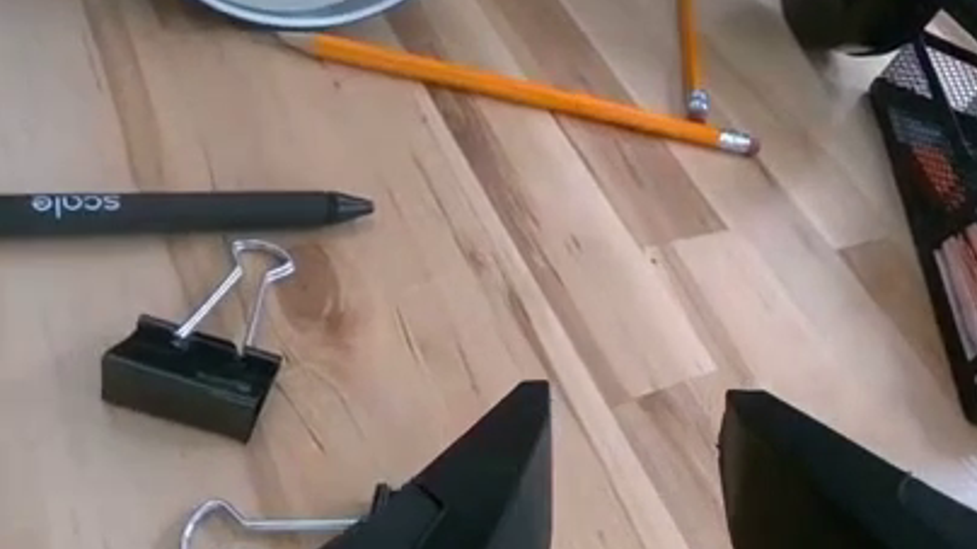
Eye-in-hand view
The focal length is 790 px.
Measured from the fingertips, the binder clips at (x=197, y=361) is eleven centimetres away.
